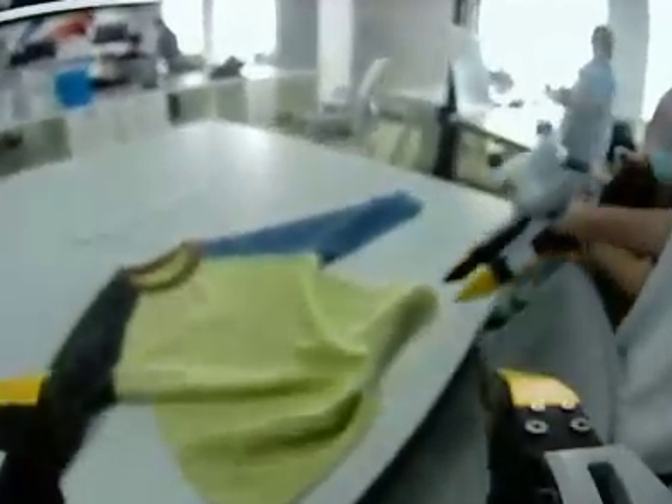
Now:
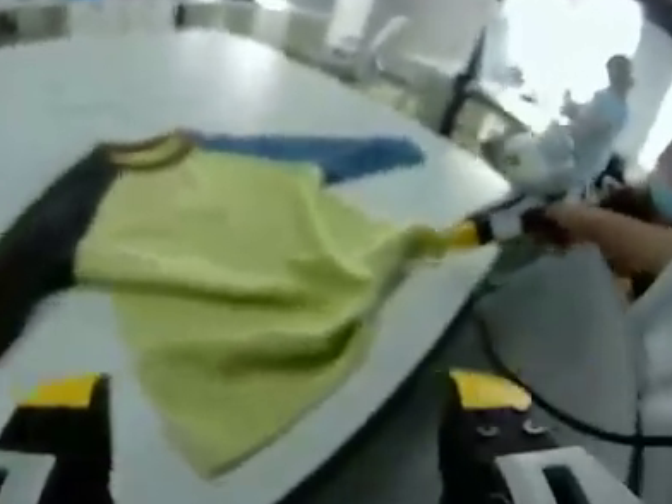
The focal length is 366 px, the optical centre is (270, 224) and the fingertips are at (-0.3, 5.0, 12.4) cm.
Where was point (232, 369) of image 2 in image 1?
[255, 451]
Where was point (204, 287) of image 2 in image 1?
[225, 387]
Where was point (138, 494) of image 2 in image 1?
out of view
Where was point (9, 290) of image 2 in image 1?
[63, 414]
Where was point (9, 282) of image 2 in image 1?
[61, 408]
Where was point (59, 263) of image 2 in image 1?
[100, 386]
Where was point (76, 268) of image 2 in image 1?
[116, 388]
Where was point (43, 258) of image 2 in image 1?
[87, 383]
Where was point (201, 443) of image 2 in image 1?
out of view
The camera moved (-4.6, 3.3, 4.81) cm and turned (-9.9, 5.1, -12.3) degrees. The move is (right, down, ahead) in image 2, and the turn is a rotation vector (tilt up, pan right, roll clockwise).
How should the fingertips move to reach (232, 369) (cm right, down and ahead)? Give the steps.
Match in image 1: (255, 451)
Lens distortion: too large to triangulate
Depth by eye ≈ 24.2 cm
Right of the camera ≈ -2.7 cm
Down from the camera ≈ 10.2 cm
From the fingertips = (right, down, depth) - fingertips = (-2.7, 10.2, 24.2) - (-0.3, 5.0, 12.4) = (-2.4, 5.2, 11.8) cm
If I closed now, would that point be between the fingertips? no
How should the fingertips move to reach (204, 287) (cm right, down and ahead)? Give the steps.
Match in image 1: (225, 387)
Lens distortion: too large to triangulate
Depth by eye ≈ 28.8 cm
Right of the camera = (x - centre x) · depth / focal length = (204 - 270) · 28.8 / 366 = -5.2 cm
Down from the camera = (y - centre y) · depth / focal length = (287 - 224) · 28.8 / 366 = 5.0 cm
From the fingertips = (right, down, depth) - fingertips = (-5.2, 5.0, 28.8) - (-0.3, 5.0, 12.4) = (-4.9, 0.0, 16.4) cm
If I closed now, would that point be between the fingertips? no
